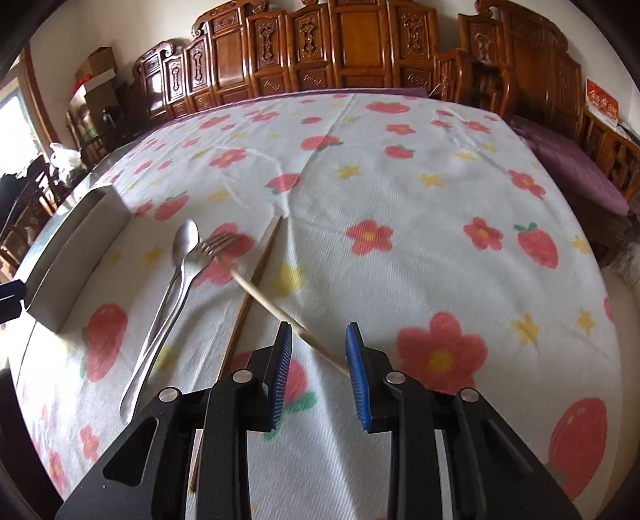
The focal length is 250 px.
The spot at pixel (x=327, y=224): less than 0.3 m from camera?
yes
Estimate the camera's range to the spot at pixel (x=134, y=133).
The camera is 1.30 m from the spot at pixel (x=134, y=133).
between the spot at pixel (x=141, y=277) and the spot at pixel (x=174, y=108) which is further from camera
That's the spot at pixel (x=174, y=108).
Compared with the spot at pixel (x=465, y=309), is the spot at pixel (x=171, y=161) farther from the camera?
yes
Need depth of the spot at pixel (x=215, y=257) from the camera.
Looks like 0.18 m.
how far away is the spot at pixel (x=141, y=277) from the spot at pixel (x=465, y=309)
About 0.26 m apart.
